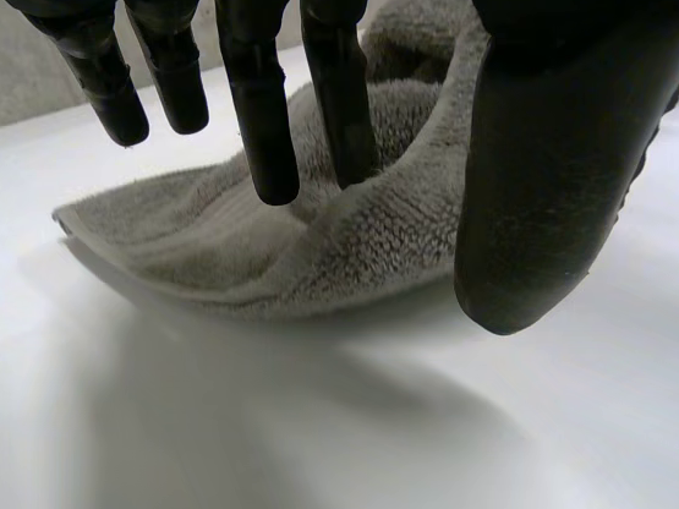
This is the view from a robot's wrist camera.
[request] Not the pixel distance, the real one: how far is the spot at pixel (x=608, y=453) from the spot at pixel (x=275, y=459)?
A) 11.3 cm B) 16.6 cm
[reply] A
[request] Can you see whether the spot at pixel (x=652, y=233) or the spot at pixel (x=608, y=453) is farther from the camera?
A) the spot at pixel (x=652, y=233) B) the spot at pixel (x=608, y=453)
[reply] A
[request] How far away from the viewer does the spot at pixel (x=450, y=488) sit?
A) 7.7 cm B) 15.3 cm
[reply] B
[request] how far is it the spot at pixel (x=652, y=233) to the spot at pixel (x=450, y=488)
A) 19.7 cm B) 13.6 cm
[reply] A
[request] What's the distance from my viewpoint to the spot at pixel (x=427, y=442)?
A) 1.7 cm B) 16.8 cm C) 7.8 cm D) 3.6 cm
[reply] B
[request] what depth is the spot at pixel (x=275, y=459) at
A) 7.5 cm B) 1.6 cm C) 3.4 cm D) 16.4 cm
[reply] D
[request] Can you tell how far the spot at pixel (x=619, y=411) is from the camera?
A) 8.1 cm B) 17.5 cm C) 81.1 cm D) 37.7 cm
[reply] B
